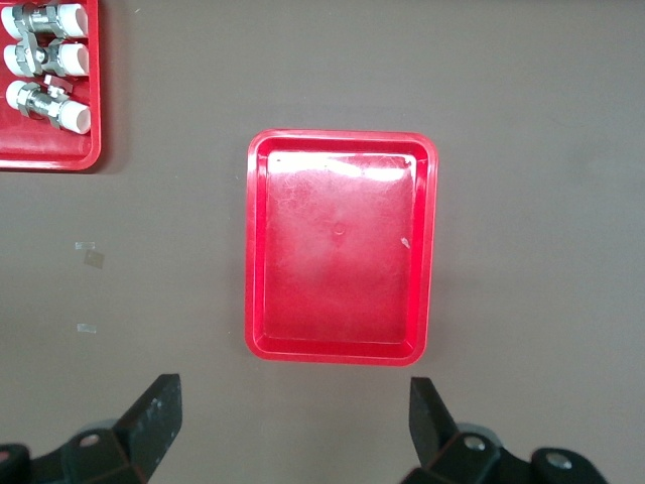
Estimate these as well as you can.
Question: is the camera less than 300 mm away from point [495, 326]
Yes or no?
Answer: no

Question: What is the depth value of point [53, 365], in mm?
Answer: Somewhere near 622 mm.

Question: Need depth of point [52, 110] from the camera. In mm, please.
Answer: I'd say 534 mm.

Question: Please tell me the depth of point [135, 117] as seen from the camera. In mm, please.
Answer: 578 mm or so.

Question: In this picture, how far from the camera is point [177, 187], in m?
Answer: 0.586 m, roughly.

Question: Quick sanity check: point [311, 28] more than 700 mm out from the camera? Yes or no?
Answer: no

